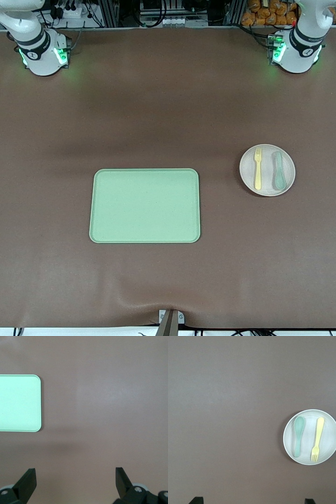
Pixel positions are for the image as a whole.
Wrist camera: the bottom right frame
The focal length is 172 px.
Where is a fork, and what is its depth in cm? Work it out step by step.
Pixel: (316, 438)
Edge pixels: (313, 461), (321, 417)
Span in the image = √((321 - 313)² + (461 - 417)²) = 45 px
Physical span ≈ 16.1 cm
Distance = focal length × physical span / span in the image = 172 × 16.1 / 45 = 61.5 cm
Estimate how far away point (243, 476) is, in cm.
65.1
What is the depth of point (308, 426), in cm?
61.6
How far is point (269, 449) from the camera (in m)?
0.63
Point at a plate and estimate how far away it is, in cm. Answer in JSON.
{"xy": [329, 436], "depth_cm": 62.2}
